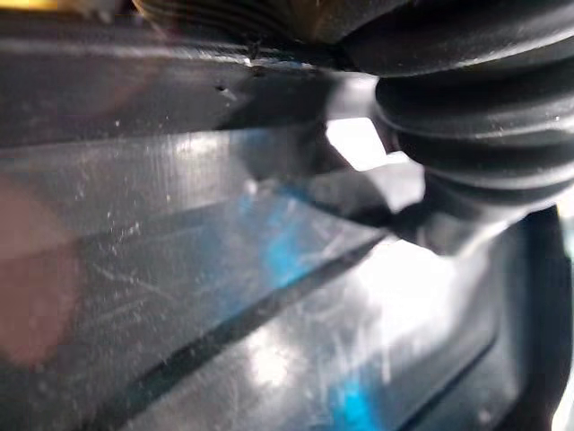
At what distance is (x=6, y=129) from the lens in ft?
0.163

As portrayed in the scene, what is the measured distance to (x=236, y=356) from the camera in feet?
0.255

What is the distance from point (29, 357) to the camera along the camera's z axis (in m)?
0.054

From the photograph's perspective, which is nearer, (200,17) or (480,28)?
(480,28)

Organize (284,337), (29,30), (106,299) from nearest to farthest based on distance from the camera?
(29,30) < (106,299) < (284,337)

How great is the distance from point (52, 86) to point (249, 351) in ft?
0.249

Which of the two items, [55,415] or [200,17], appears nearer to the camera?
[55,415]

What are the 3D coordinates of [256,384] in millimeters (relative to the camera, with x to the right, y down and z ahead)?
(-11, 48, 81)

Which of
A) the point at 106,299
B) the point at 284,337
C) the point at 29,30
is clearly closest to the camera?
the point at 29,30

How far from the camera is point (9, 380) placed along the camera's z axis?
2.02 inches

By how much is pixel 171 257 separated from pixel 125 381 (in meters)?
0.030

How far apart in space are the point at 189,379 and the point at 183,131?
0.212ft

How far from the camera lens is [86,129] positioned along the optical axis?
65 mm

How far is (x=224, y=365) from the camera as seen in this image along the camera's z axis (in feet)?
0.248

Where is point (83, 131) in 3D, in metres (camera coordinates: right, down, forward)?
(-0.051, -0.022, 0.065)

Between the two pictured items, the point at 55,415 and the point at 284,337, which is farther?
the point at 284,337

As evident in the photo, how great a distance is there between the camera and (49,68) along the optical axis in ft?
0.150

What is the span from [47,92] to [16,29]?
0.033ft

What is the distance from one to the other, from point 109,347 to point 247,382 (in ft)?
0.124

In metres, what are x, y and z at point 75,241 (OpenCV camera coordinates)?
(-0.048, 0.004, 0.060)

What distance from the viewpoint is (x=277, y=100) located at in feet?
0.235

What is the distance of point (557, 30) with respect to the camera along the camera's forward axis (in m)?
0.051

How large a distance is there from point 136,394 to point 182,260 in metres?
0.033
